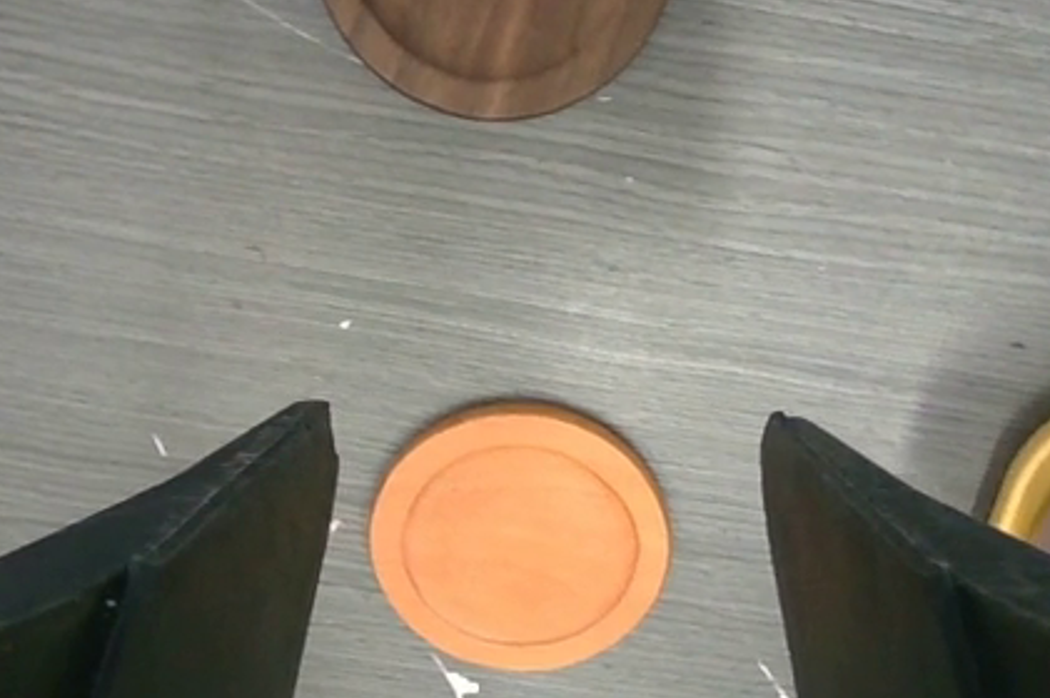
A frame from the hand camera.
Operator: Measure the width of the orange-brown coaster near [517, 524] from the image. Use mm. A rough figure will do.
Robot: About 88 millimetres.
